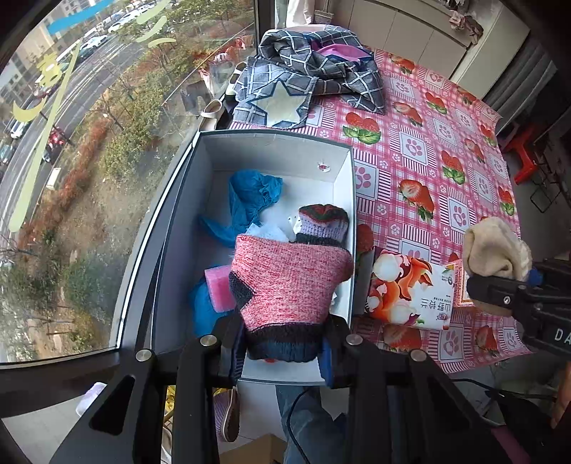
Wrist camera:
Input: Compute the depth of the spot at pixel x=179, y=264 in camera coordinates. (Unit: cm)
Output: 24.4 centimeters
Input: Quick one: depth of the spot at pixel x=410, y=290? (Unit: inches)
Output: 9.4 inches
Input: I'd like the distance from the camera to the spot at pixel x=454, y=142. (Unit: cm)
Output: 38.8 centimeters
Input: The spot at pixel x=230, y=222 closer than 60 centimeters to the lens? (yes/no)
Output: yes
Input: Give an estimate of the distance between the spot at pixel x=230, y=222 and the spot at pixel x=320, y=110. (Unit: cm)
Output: 29.2 centimeters
